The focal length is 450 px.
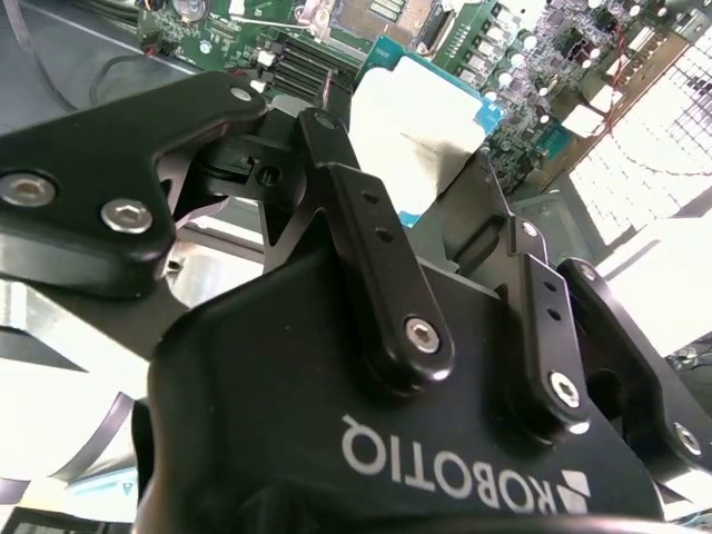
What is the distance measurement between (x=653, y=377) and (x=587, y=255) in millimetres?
202

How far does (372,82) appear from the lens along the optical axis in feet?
0.435

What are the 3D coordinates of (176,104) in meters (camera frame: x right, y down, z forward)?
(-0.034, -0.031, 0.085)

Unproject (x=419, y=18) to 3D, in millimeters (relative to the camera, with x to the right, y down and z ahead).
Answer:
(41, -156, 277)

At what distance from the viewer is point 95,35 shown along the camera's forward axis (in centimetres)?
28.4

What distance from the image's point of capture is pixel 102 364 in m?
0.064

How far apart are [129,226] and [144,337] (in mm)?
16

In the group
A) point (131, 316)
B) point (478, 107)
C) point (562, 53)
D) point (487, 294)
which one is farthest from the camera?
point (562, 53)

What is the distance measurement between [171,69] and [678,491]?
33.2 cm

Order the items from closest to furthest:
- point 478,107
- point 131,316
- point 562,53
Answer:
point 131,316
point 478,107
point 562,53

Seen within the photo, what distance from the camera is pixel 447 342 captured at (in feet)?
0.201

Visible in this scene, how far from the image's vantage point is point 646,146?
26.5cm

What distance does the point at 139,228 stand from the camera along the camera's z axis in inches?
2.41

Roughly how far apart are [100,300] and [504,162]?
34.1 centimetres

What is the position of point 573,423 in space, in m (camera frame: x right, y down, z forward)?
(0.031, 0.022, 0.062)

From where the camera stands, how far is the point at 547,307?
0.080 metres

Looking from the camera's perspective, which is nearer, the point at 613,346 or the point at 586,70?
the point at 613,346

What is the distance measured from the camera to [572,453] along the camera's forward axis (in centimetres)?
6.4

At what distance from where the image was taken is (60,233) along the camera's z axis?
2.21 inches

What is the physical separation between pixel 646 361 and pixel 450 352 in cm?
5.8

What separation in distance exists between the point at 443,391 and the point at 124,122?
0.223 feet

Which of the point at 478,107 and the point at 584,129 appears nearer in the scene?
the point at 478,107

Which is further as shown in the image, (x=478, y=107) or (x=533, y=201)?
(x=533, y=201)
